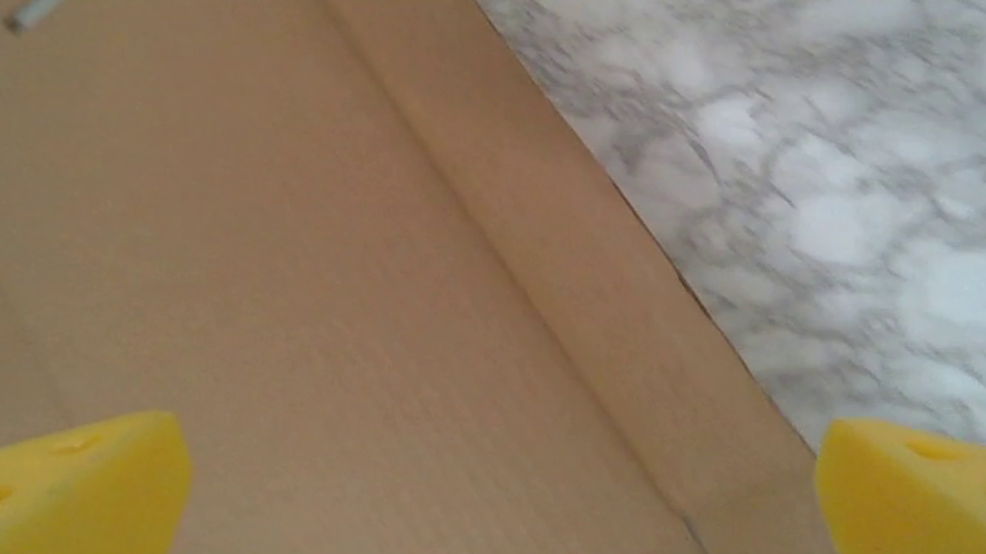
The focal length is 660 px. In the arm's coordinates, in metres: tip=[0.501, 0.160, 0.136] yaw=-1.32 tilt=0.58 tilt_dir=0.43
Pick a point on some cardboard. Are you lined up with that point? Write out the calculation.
Cardboard: at (284, 208)
Where the gripper would land: (548, 360)
Error right in the image ≈ -0.092 m
Error up in the image ≈ 0.051 m
Image right, in the arm's axes = (cos(yaw), sin(yaw)) = (cos(-1.32), sin(-1.32)) = (0.248, -0.969)
Image up, in the arm's axes = (-sin(yaw), cos(yaw)) = (0.969, 0.248)
Move = error right × image right + error up × image up = -0.092 × (0.248, -0.969) + 0.051 × (0.969, 0.248) = (0.027, 0.102) m
Goal = tip + move = (0.501, 0.160) + (0.027, 0.102) = (0.528, 0.262) m
Distance to move = √(0.027² + 0.102²) = 0.106 m
Lined up (within 0.02 m)? 0.106 ≥ 0.02, so no
